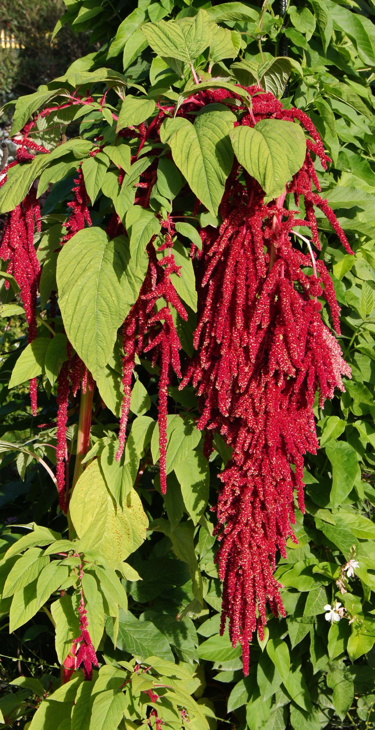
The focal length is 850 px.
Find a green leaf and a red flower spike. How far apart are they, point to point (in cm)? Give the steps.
Green leaf: at (94, 293), depth ≈ 85.8 cm
Red flower spike: at (85, 646), depth ≈ 90.0 cm
Difference in the image plane ≈ 36.9 cm
Depth difference = 90.0 - 85.8 = 4.2 cm
Total distance = √(difference in the image plane² + depth difference²) = √(36.9² + 4.2²) = 37.1 cm
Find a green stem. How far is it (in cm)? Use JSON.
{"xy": [82, 439], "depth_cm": 101.1}
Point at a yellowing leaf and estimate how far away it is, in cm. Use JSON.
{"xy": [115, 518], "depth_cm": 98.3}
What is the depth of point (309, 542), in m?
1.22
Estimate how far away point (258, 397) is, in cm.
84.0
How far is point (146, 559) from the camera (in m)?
1.22
